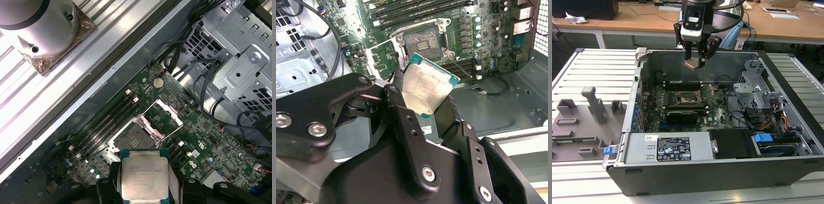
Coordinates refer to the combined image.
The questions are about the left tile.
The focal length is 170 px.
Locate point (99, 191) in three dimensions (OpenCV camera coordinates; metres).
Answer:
(-0.021, 0.052, 0.100)

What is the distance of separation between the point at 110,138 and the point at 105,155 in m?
0.033

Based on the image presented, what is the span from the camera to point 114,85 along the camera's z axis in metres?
0.269

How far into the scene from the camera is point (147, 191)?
150mm

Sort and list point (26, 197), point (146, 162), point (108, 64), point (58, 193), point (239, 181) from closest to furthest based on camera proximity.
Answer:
point (58, 193) < point (146, 162) < point (108, 64) < point (26, 197) < point (239, 181)

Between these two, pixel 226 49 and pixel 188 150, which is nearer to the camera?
pixel 226 49

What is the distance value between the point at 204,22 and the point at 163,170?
0.226m

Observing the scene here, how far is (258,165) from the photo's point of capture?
0.310m

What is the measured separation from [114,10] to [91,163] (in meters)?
0.325

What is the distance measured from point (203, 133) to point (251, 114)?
10.9cm

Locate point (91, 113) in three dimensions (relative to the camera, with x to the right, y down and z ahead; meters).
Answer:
(-0.078, 0.017, 0.302)

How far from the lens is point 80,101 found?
7.10 inches

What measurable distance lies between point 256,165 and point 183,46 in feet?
0.872

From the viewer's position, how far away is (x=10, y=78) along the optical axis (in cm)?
36.1

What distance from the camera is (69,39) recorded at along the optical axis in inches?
13.41

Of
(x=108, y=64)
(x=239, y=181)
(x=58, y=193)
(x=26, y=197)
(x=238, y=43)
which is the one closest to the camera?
(x=58, y=193)

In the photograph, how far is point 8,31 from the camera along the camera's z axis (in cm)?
27.0

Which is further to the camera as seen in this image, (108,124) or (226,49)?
(108,124)

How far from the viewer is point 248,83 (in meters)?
0.245

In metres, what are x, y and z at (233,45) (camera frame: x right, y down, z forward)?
(0.147, -0.088, 0.251)

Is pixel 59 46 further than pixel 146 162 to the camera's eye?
Yes

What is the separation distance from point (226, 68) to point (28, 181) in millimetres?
328

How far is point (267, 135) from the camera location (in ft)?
0.850
